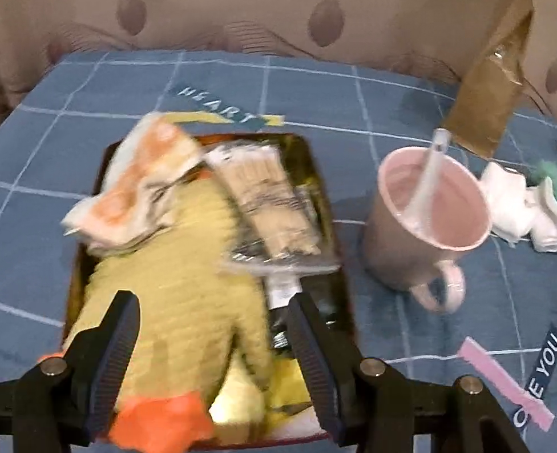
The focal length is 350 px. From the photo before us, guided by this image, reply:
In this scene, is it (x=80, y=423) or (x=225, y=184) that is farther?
(x=225, y=184)

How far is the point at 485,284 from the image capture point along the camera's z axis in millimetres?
276

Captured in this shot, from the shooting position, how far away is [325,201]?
25.3 cm

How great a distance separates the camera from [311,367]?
0.093 metres

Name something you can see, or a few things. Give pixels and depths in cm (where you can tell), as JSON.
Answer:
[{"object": "pink mug", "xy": [424, 221], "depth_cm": 27.4}, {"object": "orange-and-white cloth", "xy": [139, 192], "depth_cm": 20.8}, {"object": "white soft toy", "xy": [521, 207]}, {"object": "white spoon", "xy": [427, 175], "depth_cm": 26.1}, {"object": "tray", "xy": [340, 267], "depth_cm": 22.0}, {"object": "yellow plush duck", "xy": [179, 284], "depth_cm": 17.8}]

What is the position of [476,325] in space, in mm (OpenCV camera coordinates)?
(169, 83, 252)

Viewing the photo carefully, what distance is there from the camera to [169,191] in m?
0.230

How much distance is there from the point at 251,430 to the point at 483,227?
0.202 m

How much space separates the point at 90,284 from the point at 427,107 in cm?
44.7

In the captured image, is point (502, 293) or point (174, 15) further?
point (174, 15)

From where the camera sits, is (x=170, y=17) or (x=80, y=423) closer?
(x=80, y=423)

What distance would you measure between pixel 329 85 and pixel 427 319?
311 millimetres

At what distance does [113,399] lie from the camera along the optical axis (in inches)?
3.00

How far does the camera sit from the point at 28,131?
0.323 m

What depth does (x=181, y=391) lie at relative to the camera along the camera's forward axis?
153mm

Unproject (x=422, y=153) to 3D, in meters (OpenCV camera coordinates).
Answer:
(0.117, -0.056, 0.261)

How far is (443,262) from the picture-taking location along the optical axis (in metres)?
0.212

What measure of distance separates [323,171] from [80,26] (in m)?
0.433
